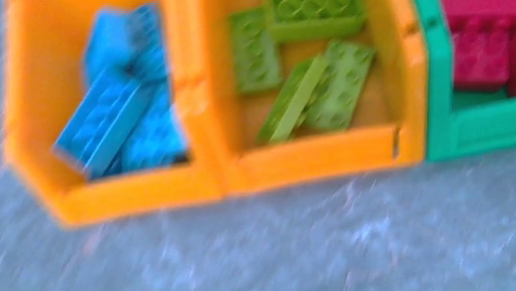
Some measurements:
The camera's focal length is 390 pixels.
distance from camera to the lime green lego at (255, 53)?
281 millimeters
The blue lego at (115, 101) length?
69 millimeters
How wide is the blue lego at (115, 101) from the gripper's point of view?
36 millimeters
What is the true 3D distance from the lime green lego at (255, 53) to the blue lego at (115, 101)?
103 millimeters
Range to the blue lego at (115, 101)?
258 millimeters
